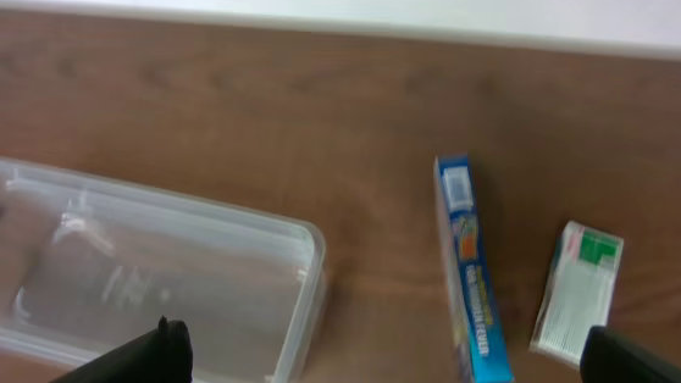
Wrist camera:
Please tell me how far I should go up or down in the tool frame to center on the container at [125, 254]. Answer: down 5.2 inches
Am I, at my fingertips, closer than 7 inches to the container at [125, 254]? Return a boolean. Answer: false
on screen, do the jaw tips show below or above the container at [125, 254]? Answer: below
